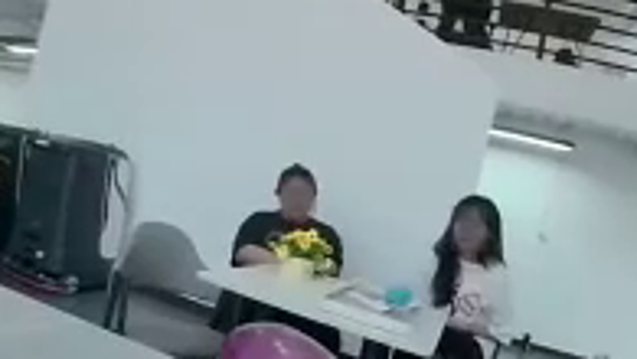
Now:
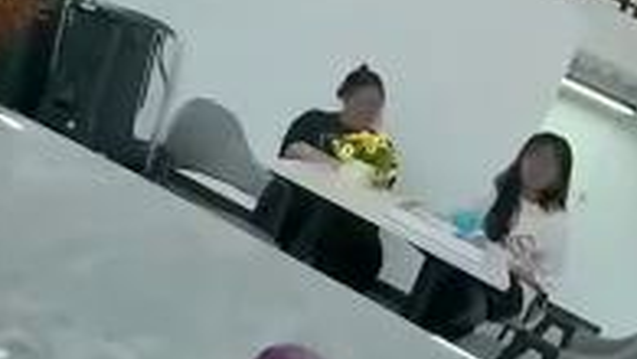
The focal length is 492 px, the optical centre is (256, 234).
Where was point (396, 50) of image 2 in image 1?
[325, 141]
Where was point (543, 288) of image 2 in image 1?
[498, 339]
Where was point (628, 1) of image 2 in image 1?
[544, 48]
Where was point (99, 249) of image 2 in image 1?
out of view
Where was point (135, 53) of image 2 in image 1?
[91, 180]
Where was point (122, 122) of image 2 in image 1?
[87, 244]
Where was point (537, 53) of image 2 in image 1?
[455, 121]
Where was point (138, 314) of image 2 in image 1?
out of view
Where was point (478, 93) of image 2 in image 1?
[411, 167]
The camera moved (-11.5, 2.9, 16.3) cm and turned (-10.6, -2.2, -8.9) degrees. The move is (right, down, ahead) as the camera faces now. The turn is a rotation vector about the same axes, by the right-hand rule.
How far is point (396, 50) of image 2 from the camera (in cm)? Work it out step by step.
Same point in image 1: (325, 141)
Lens distortion: too large to triangulate
Depth ≈ 277.2 cm
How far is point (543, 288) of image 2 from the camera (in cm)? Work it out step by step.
Same point in image 1: (498, 339)
Lens distortion: too large to triangulate
Depth ≈ 189.5 cm
